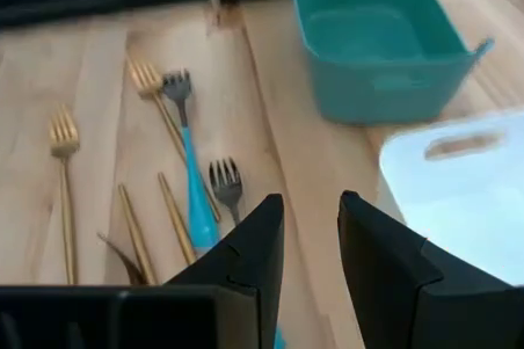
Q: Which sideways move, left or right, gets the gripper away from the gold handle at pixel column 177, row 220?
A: Right
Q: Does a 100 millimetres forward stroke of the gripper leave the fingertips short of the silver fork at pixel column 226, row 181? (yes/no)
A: Yes
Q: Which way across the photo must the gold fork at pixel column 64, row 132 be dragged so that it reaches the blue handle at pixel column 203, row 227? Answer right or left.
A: Right
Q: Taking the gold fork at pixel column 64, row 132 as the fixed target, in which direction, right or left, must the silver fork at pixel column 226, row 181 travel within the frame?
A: Left
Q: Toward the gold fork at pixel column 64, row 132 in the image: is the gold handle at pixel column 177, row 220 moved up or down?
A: Up
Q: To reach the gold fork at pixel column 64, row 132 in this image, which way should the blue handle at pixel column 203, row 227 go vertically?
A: Up
